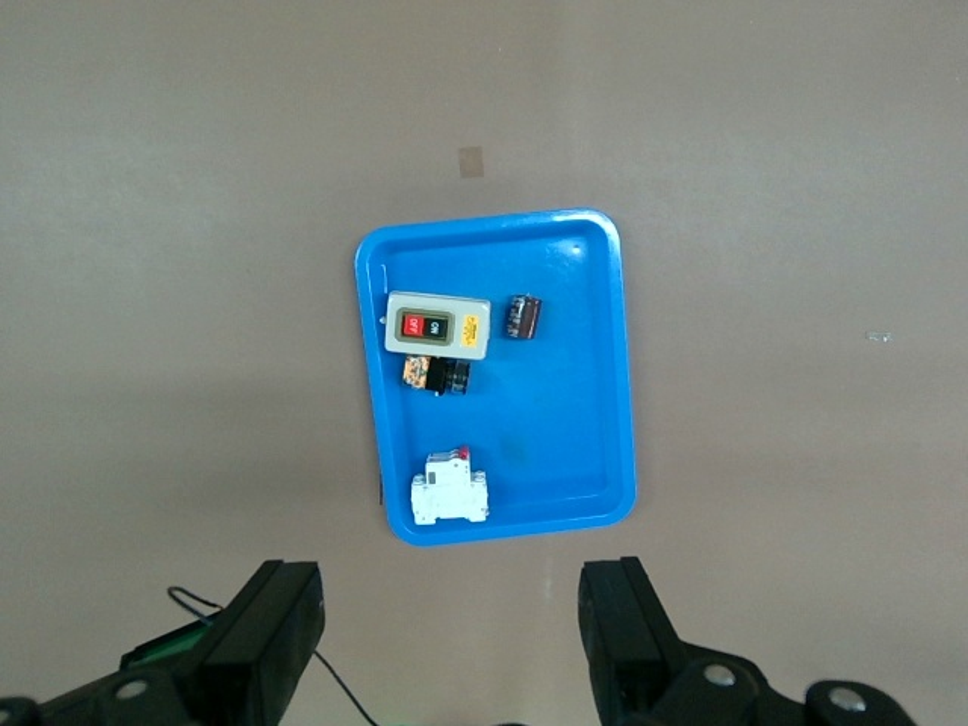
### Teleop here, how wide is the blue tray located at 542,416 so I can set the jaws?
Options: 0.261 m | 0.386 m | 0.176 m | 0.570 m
0.261 m

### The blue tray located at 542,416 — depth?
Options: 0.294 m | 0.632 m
0.632 m

